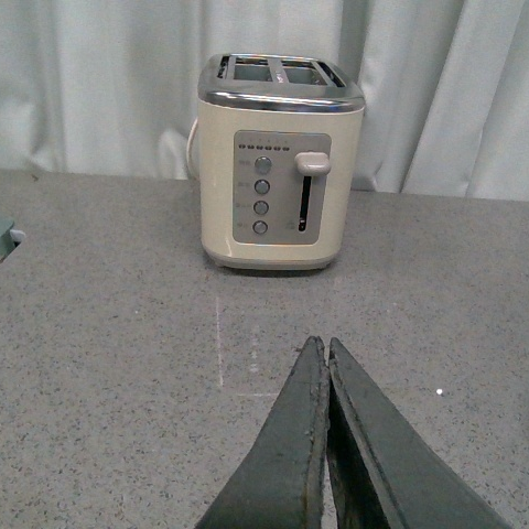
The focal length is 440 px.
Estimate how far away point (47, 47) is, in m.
0.589
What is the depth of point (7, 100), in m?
0.626
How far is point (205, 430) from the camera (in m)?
0.309
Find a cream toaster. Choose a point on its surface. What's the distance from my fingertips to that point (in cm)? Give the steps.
Where the fingertips would meet: pixel (320, 350), depth ≈ 10.2 cm
Cream toaster: pixel (280, 118), depth ≈ 37.8 cm
Ahead = object depth - fingertip depth = 37.8 - 10.2 = 27.6 cm
Right of the fingertips ≈ -0.7 cm
Down from the fingertips ≈ -15.0 cm
Total distance = sqrt(ahead^2 + right^2 + down^2) = sqrt(27.6^2 + (-0.7)^2 + (-15.0)^2) = 31.4 cm
